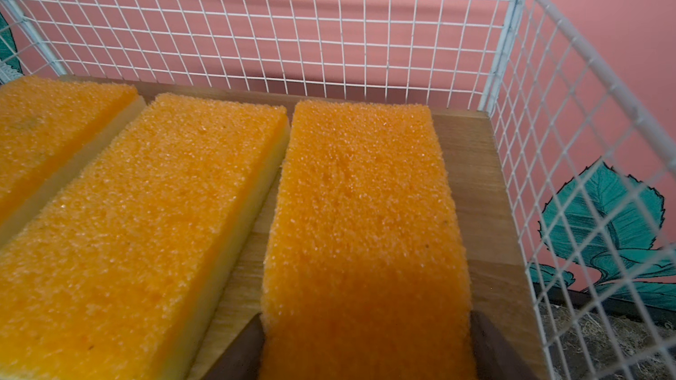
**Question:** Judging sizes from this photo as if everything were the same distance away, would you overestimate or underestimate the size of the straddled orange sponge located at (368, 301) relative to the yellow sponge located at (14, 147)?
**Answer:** overestimate

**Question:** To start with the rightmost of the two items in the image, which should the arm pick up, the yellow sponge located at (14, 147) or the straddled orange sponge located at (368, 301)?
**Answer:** the straddled orange sponge

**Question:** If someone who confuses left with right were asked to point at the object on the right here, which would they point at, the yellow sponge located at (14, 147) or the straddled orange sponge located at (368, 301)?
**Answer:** the yellow sponge

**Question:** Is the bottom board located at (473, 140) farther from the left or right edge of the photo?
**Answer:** left

